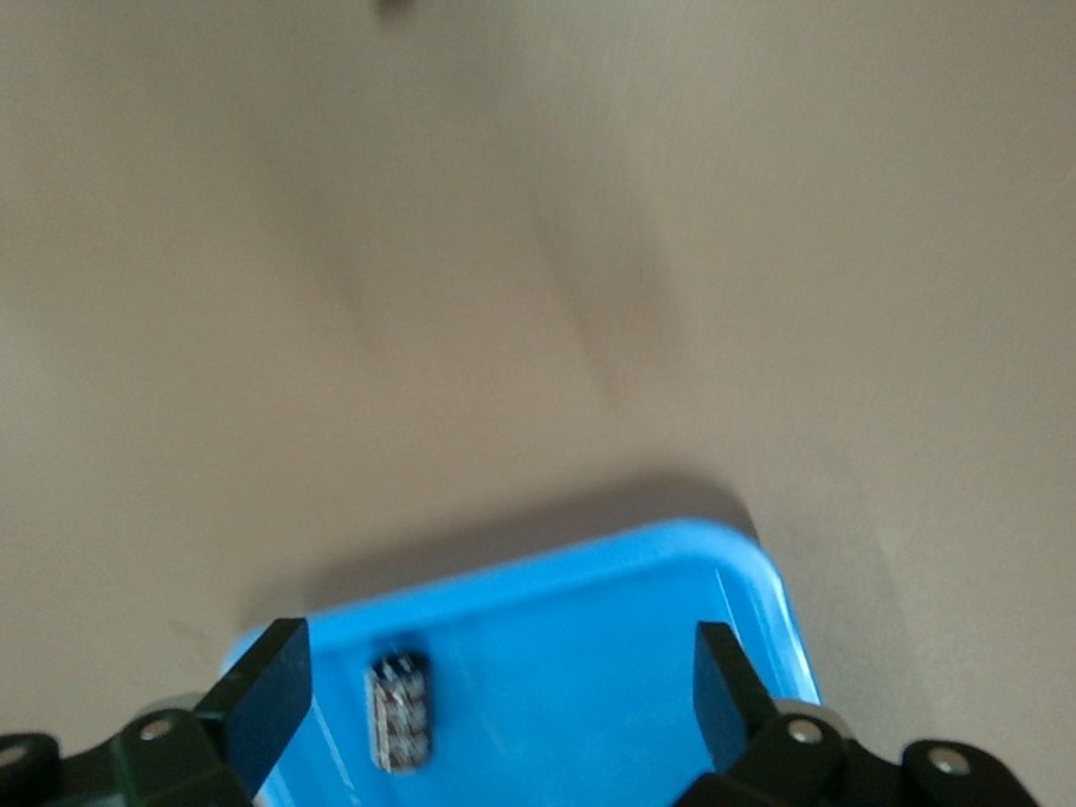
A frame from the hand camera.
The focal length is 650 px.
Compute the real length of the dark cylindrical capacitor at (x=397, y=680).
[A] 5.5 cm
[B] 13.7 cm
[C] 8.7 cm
[A] 5.5 cm
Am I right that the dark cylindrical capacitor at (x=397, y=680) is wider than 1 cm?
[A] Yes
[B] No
[A] Yes
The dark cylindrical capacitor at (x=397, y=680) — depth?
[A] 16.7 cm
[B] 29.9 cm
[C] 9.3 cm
[B] 29.9 cm
